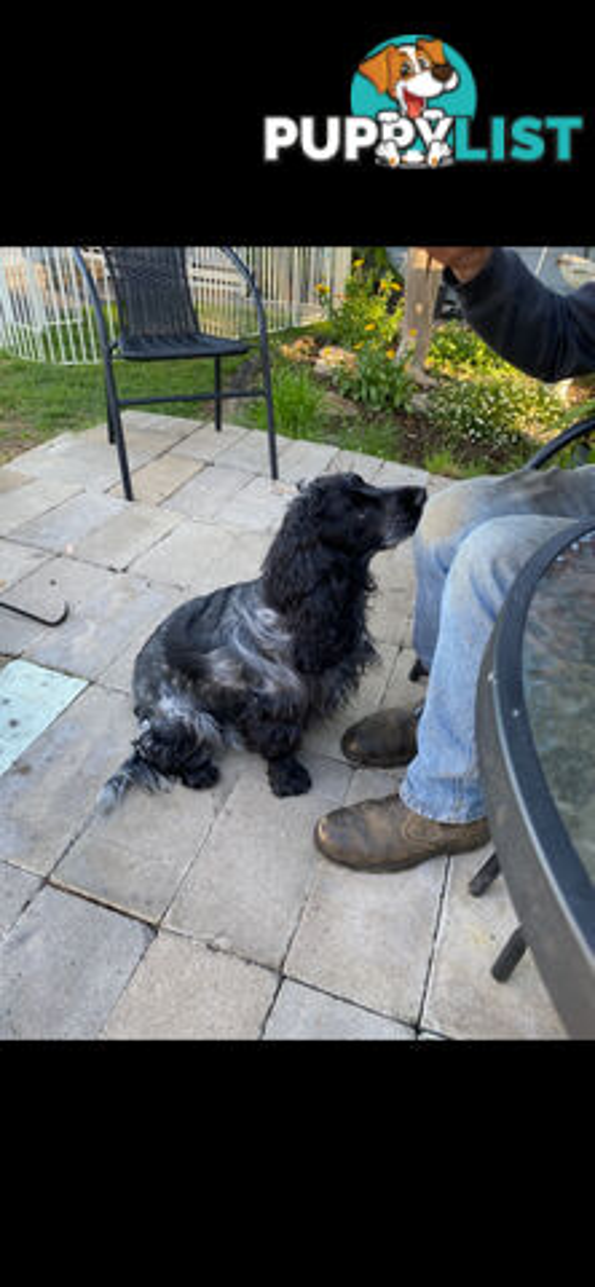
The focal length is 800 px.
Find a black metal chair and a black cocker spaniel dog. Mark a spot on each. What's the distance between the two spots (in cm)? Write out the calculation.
Black metal chair: pixel (167, 333), depth ≈ 238.1 cm
Black cocker spaniel dog: pixel (266, 644), depth ≈ 128.9 cm
Difference across the image ≈ 98.7 cm
Depth difference = 238.1 - 128.9 = 109.2 cm
Distance = √(difference across the image² + depth difference²) = √(98.7² + 109.2²) = 147.2 cm
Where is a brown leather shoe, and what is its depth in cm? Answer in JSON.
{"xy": [392, 835], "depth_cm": 116.3}
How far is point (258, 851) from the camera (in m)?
1.22
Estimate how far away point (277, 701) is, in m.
1.30
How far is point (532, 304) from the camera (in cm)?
110.6
